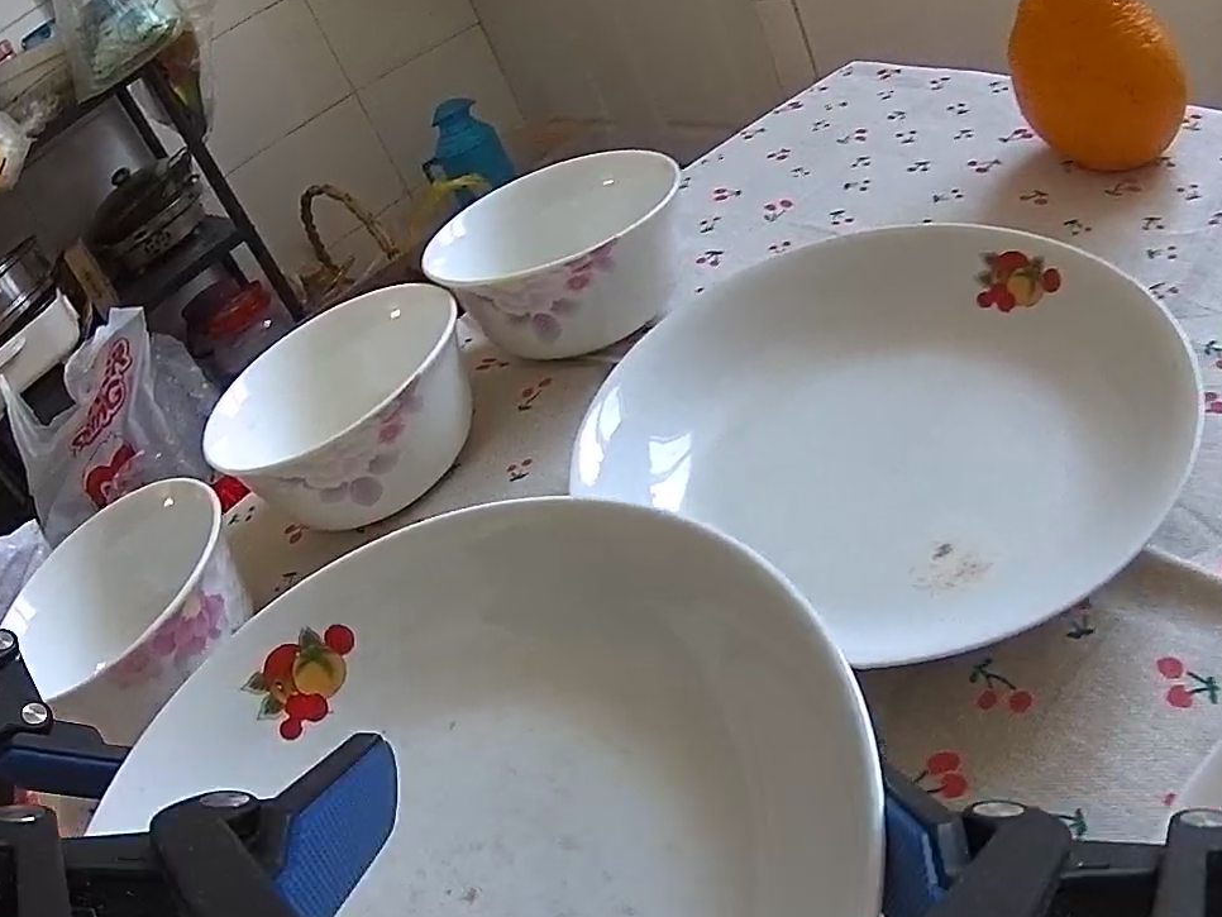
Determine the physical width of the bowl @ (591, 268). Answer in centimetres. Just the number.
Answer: 8.4
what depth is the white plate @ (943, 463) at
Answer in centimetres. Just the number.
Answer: 27.0
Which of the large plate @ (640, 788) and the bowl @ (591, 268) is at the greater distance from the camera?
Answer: bowl
